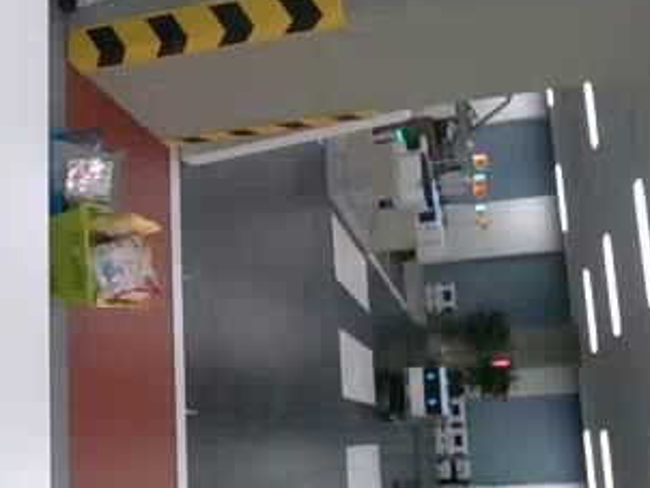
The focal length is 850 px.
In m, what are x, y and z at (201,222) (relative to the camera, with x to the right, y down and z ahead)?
(-0.521, -0.089, 3.542)

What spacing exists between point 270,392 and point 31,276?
154.91 inches

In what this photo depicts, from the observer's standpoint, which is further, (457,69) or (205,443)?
(205,443)

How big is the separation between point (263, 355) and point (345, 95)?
190.8cm

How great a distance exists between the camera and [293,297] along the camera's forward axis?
5.227m

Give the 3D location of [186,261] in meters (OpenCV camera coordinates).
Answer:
(-0.546, 0.068, 3.298)

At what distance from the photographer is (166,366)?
2.960m

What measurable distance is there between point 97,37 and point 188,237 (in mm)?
1111

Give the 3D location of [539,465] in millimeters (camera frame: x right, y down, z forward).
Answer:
(2713, 2857, 11139)

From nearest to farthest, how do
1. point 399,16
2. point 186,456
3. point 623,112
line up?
point 399,16, point 186,456, point 623,112

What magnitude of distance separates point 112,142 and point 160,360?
30.54 inches

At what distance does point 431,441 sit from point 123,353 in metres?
9.557

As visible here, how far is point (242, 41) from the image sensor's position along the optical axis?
7.773 feet

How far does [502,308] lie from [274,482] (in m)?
7.126

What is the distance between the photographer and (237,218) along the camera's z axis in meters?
4.144

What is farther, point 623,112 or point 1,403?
point 623,112

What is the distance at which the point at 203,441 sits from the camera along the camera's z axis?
327.7cm

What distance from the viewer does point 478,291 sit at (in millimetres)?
11073

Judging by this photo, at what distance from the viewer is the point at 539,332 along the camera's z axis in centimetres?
1082.0

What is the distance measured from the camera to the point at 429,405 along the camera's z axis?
9.020 meters

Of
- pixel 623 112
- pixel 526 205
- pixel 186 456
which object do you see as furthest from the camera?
pixel 526 205

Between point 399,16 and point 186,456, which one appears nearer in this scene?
point 399,16

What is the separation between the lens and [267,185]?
479.1 cm
